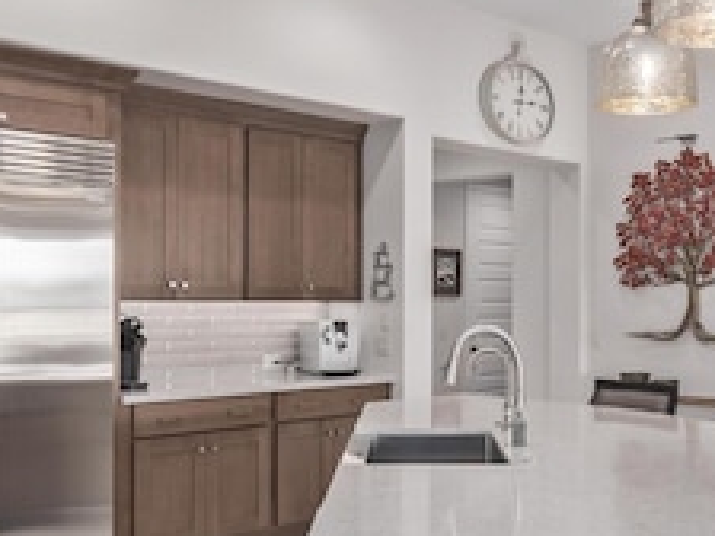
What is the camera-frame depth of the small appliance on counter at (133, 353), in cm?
502.3
